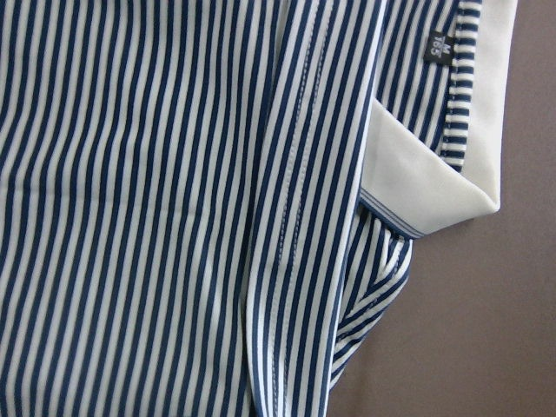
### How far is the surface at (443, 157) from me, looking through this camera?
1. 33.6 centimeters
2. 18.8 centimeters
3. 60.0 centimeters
2

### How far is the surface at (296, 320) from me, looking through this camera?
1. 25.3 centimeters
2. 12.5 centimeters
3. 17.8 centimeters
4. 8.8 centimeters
3

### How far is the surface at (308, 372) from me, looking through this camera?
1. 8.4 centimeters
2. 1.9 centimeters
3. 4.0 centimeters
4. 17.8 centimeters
4

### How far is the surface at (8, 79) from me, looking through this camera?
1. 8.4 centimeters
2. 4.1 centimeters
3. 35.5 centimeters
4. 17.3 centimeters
4

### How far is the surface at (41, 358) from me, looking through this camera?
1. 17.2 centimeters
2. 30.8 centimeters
1

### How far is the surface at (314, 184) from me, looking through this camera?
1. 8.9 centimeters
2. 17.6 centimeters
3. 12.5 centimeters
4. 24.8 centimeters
2

